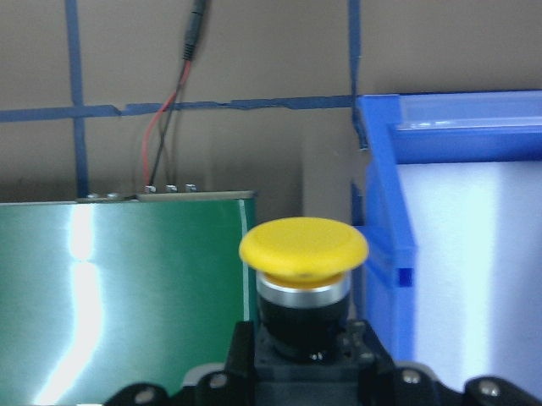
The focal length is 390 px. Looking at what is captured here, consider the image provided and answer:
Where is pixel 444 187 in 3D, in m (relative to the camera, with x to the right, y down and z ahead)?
(0.135, -0.012, 0.310)

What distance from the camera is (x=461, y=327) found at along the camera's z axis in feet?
1.049

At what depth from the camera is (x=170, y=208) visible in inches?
10.77

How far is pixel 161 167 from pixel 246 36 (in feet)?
0.435

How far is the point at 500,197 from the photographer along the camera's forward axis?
0.310 m

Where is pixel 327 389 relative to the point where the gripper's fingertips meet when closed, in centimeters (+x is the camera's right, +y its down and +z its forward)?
(0.5, 0.0, -3.9)

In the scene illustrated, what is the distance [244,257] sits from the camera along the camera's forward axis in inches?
5.09

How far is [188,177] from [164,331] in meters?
0.130

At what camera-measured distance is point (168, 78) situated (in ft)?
1.101

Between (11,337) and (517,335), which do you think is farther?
(517,335)

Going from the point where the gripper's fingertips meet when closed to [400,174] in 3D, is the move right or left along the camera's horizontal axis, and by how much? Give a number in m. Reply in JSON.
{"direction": "right", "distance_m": 0.089}

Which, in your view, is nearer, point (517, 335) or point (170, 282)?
point (170, 282)

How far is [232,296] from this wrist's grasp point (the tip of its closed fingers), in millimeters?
128

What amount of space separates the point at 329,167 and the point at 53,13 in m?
0.269

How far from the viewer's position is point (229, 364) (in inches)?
4.85

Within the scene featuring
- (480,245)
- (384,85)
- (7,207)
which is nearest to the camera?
(7,207)

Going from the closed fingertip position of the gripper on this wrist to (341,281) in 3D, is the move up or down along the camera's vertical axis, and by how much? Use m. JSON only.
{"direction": "up", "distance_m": 0.033}

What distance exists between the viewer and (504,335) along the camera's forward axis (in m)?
0.320

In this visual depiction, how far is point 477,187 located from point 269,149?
170mm

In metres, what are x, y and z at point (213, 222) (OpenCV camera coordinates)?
(-0.041, 0.014, 0.275)

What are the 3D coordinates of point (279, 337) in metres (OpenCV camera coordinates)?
(0.002, 0.043, 0.125)

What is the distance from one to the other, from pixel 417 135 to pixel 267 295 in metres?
0.195

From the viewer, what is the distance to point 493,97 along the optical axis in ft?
0.944

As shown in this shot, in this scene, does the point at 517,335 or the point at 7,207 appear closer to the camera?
the point at 7,207

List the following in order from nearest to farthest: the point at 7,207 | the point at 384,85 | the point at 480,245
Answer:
1. the point at 7,207
2. the point at 480,245
3. the point at 384,85

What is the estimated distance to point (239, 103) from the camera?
1.105 feet

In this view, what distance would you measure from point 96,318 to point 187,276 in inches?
2.91
